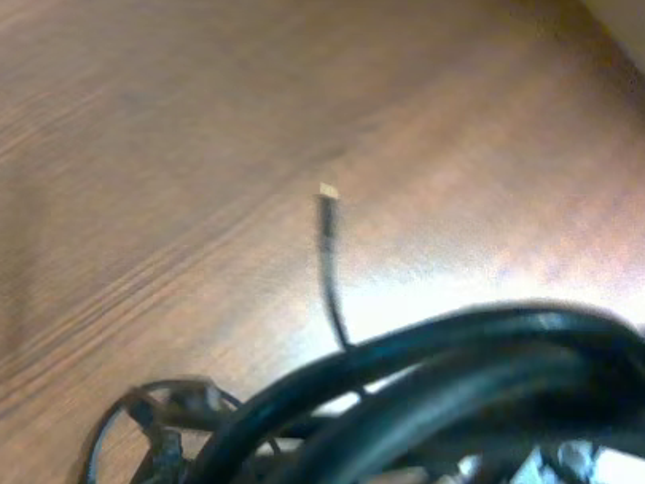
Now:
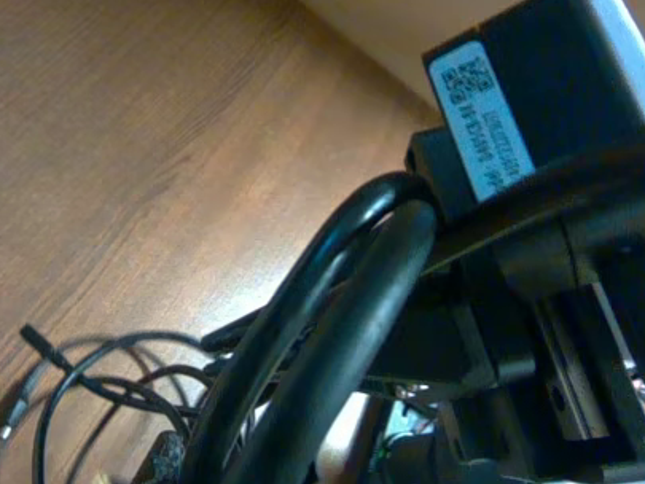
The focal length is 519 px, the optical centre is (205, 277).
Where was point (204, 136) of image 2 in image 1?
[398, 107]
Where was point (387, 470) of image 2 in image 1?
out of view
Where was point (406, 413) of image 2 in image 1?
[543, 469]
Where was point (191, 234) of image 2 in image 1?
[355, 209]
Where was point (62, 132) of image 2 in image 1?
[251, 71]
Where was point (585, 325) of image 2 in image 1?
moved
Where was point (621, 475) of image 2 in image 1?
moved
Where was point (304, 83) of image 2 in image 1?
[530, 71]
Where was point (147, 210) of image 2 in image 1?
[315, 172]
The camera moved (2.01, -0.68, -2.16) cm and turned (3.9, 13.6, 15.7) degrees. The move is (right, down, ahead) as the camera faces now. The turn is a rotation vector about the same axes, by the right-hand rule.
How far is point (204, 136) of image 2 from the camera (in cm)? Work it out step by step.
Same point in image 1: (398, 107)
Lens distortion: small
With the camera's turn undone = (398, 107) rotated by (-3.9, -13.6, -15.7) degrees = (222, 125)
Shift in x = 222 - 204 = 18 px
Pixels from centre = 222 - 205 = 17 px
Depth = (focal length × move right - pixels from centre × move ahead) / shift = (519 × 2.01 - 17 × (-2.16)) / 18 = (1043.19 - (-36.72)) / 18 = 1079.91 / 18 = 60.0 cm
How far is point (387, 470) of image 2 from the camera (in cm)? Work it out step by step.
Same point in image 1: out of view, so can't triangulate
Estimated depth ≈ 48.6 cm
